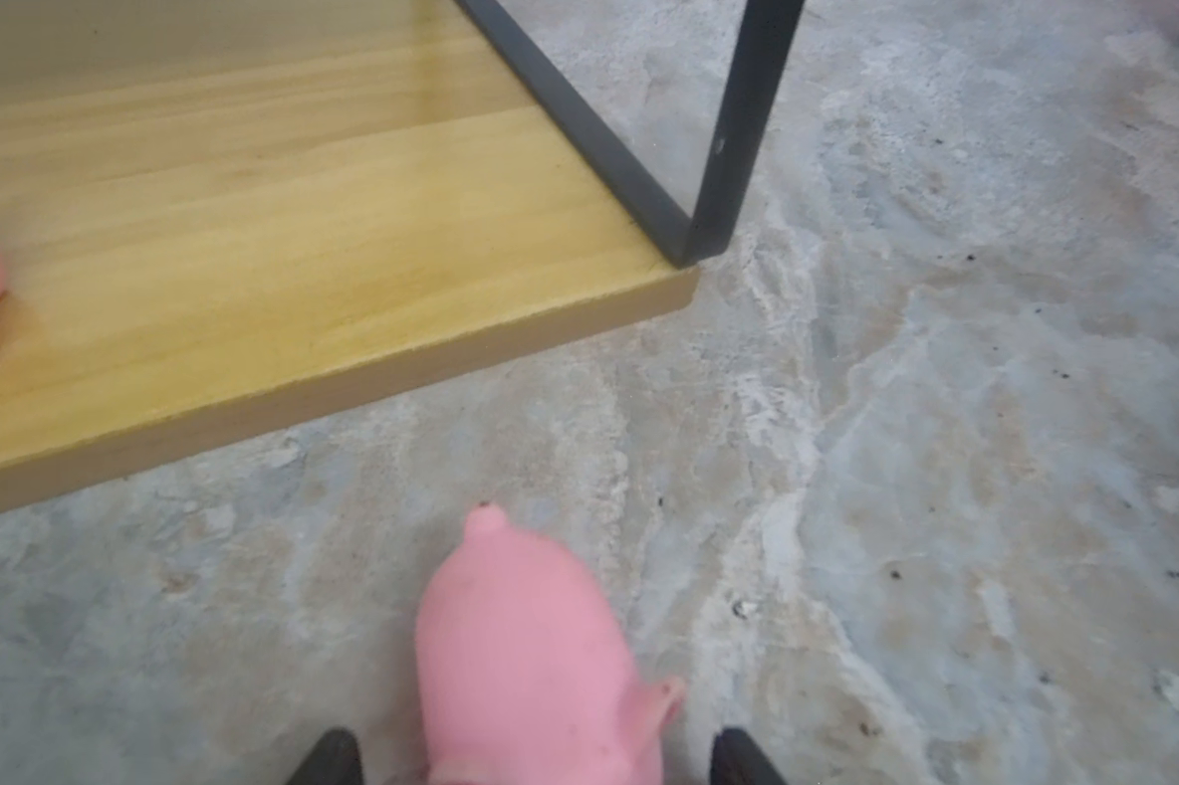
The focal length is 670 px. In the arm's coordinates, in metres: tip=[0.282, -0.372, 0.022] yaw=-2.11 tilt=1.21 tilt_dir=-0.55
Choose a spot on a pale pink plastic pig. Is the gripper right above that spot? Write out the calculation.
Pale pink plastic pig: pixel (546, 720)
Going straight down, the gripper lands at: (529, 767)
Offset right in the image ≈ 0.002 m
Offset up in the image ≈ 0.001 m
Image right, in the arm's axes = (cos(yaw), sin(yaw)) = (cos(-2.11), sin(-2.11)) = (-0.513, -0.858)
Image up, in the arm's axes = (-sin(yaw), cos(yaw)) = (0.858, -0.513)
Move = offset right × image right + offset up × image up = 0.002 × (-0.513, -0.858) + 0.001 × (0.858, -0.513) = (0.000, -0.002) m
New position = tip + move = (0.282, -0.372) + (0.000, -0.002) = (0.282, -0.374) m
Length of the move = √(0.000² + (-0.002)²) = 0.002 m
Lined up (within 0.02 m)? 0.002 < 0.02, so yes
